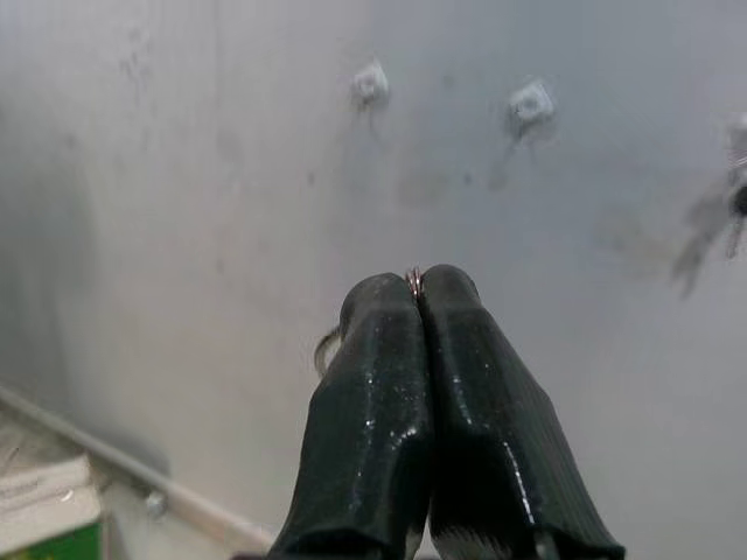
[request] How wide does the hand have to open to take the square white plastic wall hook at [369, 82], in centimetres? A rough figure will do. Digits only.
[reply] 5
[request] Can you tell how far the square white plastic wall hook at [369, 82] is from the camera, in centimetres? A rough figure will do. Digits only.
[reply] 68
